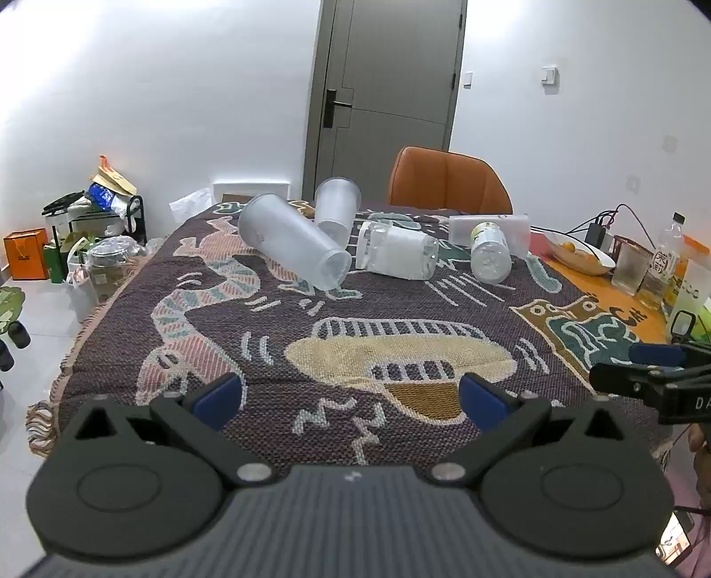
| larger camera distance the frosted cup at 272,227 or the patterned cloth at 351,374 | The frosted cup. |
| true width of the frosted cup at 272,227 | 65 mm. |
